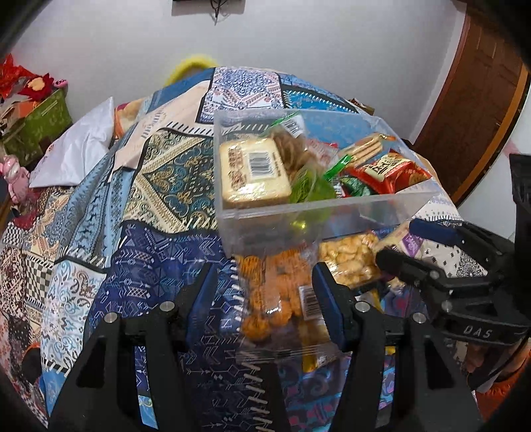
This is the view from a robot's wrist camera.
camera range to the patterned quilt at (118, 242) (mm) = 170
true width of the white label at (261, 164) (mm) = 19
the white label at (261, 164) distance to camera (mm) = 161
